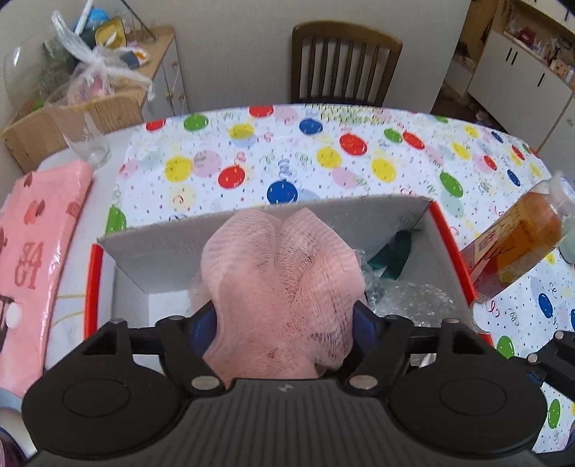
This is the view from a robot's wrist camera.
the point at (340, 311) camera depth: 11.9 centimetres.
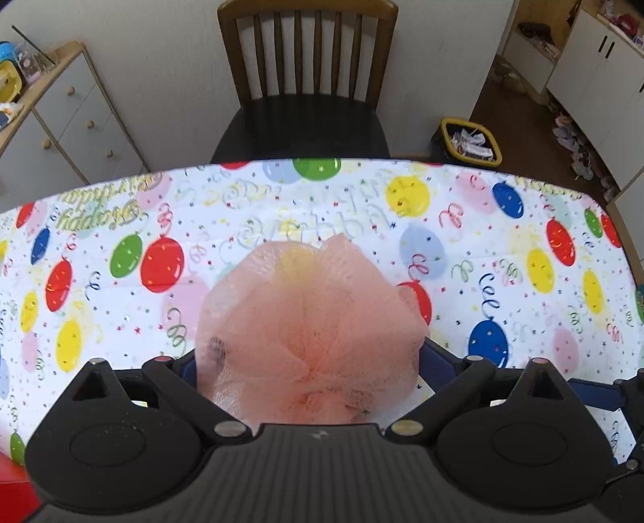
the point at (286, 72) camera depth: 73.9 centimetres.
